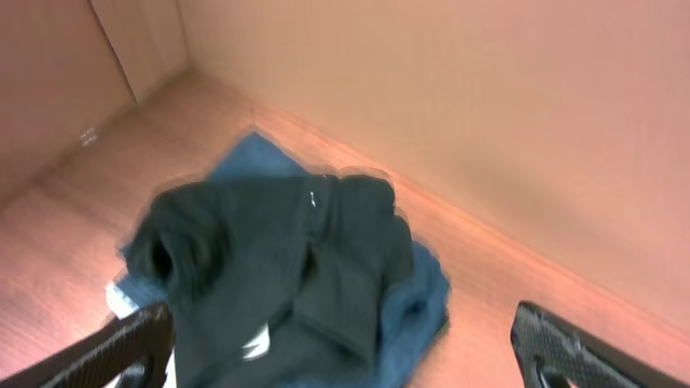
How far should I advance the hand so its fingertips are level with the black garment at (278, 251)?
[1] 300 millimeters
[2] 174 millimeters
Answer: 2
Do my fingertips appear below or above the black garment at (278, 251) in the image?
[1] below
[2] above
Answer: 1
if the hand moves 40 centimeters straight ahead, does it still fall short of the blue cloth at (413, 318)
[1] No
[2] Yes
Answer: 1
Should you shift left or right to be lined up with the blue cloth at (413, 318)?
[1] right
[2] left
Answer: 1
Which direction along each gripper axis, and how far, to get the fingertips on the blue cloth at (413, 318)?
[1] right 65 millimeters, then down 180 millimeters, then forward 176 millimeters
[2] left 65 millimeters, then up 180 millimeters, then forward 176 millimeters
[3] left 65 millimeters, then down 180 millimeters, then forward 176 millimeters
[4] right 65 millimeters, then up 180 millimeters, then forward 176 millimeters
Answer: 1
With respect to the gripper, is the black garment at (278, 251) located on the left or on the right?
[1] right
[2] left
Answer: 2
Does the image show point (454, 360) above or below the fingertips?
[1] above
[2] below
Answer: 2
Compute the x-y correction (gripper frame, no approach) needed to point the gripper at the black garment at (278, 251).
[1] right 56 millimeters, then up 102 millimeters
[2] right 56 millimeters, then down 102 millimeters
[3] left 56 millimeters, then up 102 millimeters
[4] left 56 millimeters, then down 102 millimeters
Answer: 4
